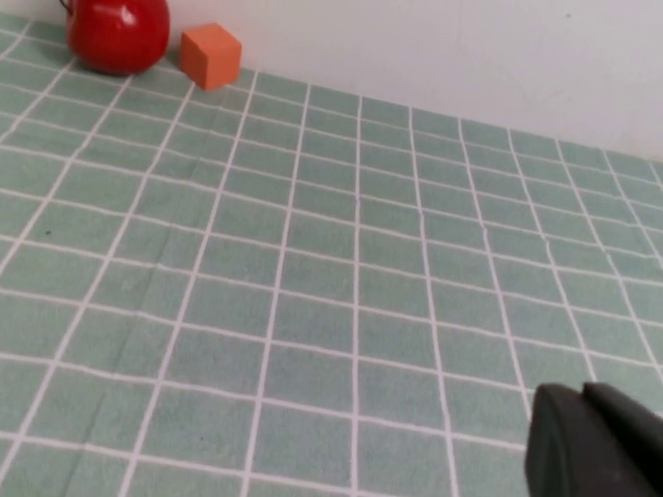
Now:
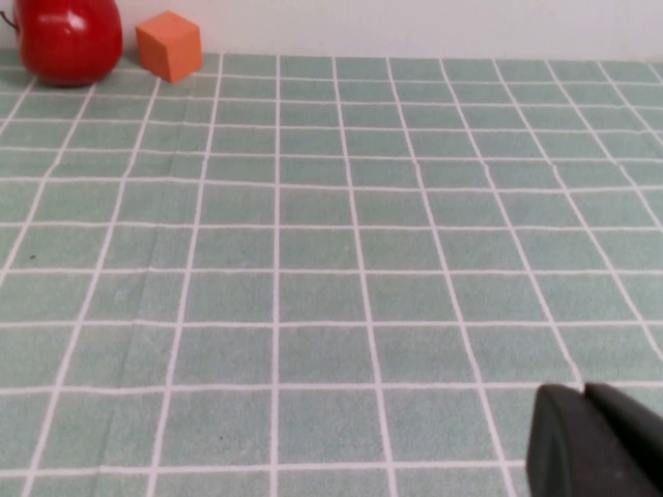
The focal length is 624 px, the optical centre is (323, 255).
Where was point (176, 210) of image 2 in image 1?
[191, 214]
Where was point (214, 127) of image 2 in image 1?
[239, 141]
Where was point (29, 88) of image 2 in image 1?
[68, 67]
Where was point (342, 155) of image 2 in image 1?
[354, 192]
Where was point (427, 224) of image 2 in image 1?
[422, 273]
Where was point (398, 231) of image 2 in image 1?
[395, 274]
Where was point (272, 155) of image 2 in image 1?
[289, 179]
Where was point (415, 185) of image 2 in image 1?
[417, 234]
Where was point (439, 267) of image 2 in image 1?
[428, 316]
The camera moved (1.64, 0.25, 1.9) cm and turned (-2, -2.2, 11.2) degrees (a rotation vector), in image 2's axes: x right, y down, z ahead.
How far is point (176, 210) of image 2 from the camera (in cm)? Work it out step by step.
Same point in image 1: (191, 214)
Lens distortion: small
Corrected for the turn = (191, 214) rotated by (2, 2.2, -11.2) degrees = (208, 217)
Disparity in x = 208 - 176 = 32 px
Pixels from centre = 208 - 323 = -115 px
Depth = (focal length × move right - pixels from centre × move ahead) / disparity = (624 × 1.64 - (-115) × 1.9) / 32 = (1023.36 - (-218.5)) / 32 = 1241.86 / 32 = 38.8 cm
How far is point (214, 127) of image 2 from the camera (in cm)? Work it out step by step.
Same point in image 1: (239, 141)
Lens distortion: small
Corrected for the turn = (239, 141) rotated by (2, 2.2, -11.2) degrees = (240, 135)
Disparity in x = 240 - 214 = 26 px
Pixels from centre = 240 - 323 = -83 px
Depth = (focal length × move right - pixels from centre × move ahead) / disparity = (624 × 1.64 - (-83) × 1.9) / 26 = (1023.36 - (-157.7)) / 26 = 1181.06 / 26 = 45.4 cm
